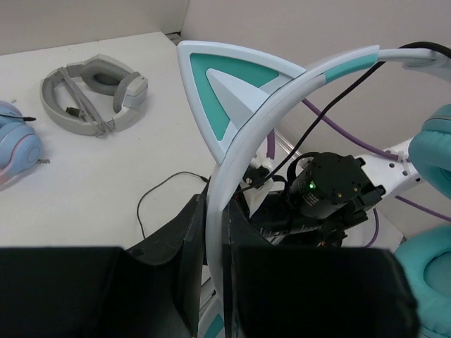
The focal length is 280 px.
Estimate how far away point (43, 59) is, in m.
0.68
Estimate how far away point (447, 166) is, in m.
0.14
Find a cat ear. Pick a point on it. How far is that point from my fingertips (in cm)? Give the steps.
Where the fingertips would meet: at (214, 202), depth ≈ 14.9 cm
Cat ear: at (229, 80), depth ≈ 12.0 cm
Ahead = object depth − fingertip depth = 12.0 − 14.9 = -2.9 cm
Right of the fingertips ≈ 0.8 cm
Down from the fingertips ≈ -5.6 cm
Distance = √(ahead² + right² + down²) = √((-2.9)² + 0.8² + (-5.6)²) = 6.4 cm
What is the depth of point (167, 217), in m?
0.57
